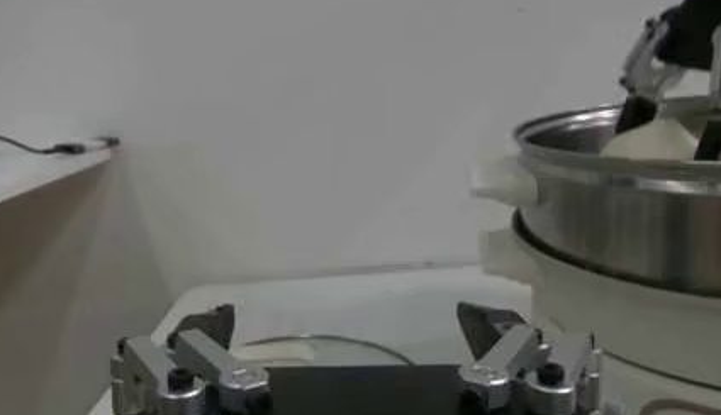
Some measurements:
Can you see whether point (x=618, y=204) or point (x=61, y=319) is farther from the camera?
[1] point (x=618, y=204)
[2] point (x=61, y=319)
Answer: 2
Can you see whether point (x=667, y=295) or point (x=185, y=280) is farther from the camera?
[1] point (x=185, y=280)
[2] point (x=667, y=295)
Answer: 1
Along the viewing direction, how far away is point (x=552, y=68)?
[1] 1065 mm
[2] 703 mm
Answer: 2
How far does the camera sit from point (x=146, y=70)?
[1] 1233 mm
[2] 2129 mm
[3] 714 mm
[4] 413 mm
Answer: 3
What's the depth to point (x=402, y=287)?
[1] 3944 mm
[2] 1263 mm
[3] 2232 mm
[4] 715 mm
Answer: 4
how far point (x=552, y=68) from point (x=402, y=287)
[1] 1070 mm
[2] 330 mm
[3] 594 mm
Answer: 2
